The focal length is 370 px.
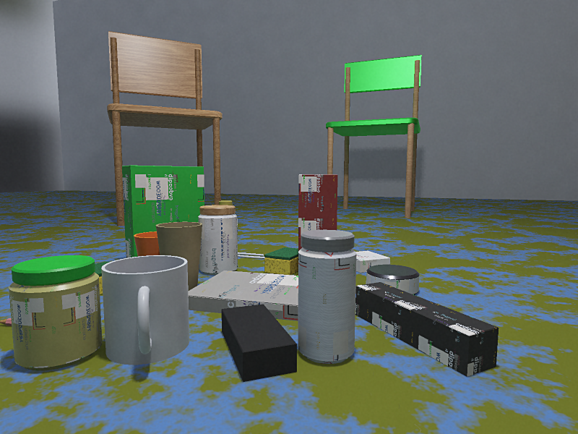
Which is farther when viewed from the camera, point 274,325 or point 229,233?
point 229,233

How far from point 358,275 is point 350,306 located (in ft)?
1.15

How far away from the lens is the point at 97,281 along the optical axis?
0.39 meters

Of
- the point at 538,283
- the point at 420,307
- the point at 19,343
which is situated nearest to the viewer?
the point at 19,343

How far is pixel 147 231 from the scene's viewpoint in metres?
0.73

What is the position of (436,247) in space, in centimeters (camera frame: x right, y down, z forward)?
(39.7, 8.3, 99.6)

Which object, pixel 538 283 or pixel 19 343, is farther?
pixel 538 283

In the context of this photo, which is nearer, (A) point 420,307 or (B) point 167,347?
(B) point 167,347

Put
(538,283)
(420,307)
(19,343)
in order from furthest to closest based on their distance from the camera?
1. (538,283)
2. (420,307)
3. (19,343)

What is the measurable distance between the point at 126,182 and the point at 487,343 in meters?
0.66

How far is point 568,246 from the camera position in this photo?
3.350 feet

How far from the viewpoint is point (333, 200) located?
645 millimetres

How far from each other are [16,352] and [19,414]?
0.09 metres

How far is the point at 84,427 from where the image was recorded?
278mm

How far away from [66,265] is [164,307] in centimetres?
10.4

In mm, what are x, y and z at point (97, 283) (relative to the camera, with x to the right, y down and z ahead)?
(-204, 71, 392)

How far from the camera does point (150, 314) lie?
370 millimetres

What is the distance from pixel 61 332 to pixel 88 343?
0.102ft

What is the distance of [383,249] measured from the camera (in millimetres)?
974

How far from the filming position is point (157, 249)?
62.6cm

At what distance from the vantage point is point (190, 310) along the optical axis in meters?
0.52

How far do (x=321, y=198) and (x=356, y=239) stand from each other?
0.51 m

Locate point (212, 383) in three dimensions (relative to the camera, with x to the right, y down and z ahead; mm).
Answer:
(-70, 152, 338)
